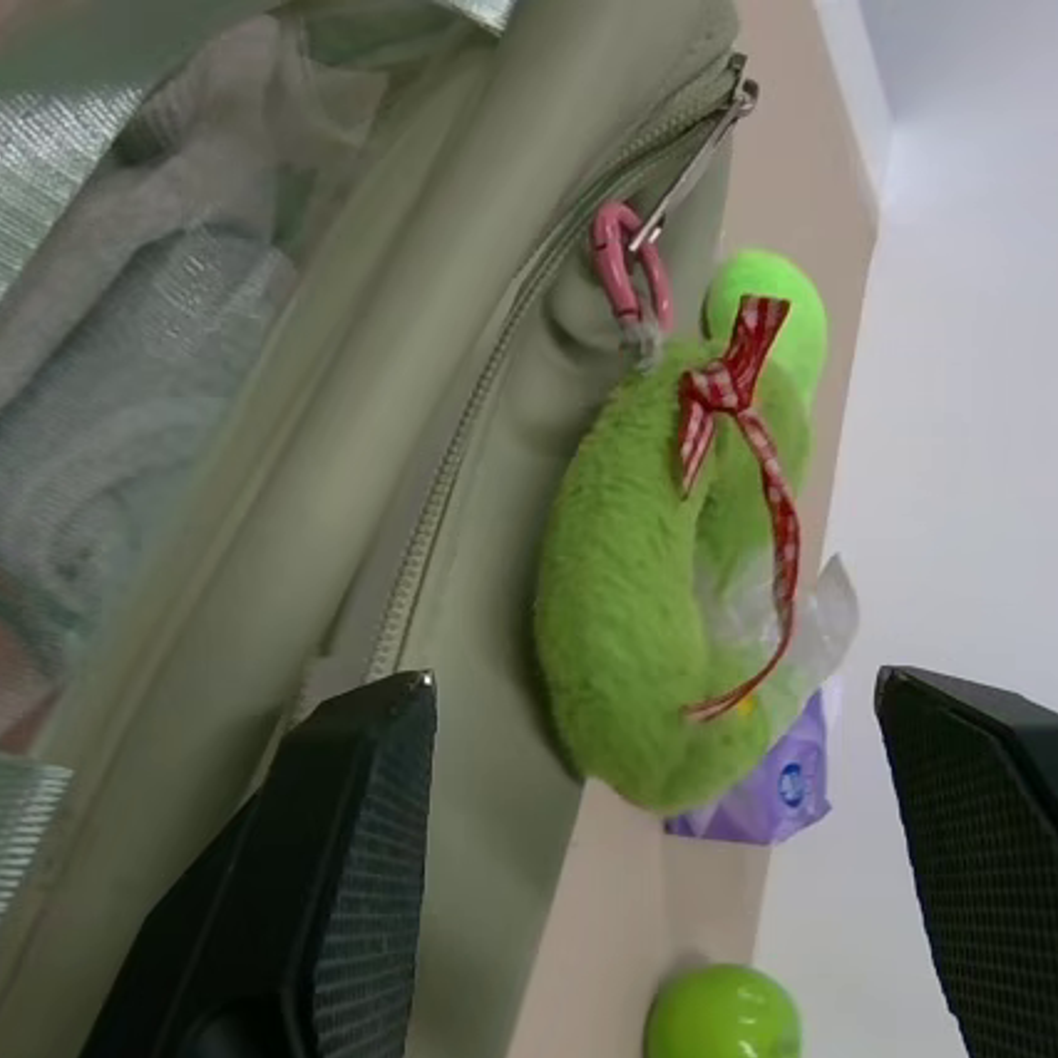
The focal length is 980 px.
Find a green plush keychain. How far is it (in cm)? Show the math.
Position in the image: (669, 502)
Endpoints: (663, 813), (687, 339)
Size in the image = √((687 - 663)² + (813 - 339)²) = 475 px
Real size ≈ 6.7 cm
Depth = focal length · real size / size in the image = 980 · 6.7 / 475 = 13.8 cm
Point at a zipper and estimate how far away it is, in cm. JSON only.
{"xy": [718, 98], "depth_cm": 14.8}
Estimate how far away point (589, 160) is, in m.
0.135
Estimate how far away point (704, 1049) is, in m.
0.433
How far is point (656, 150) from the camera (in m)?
0.147
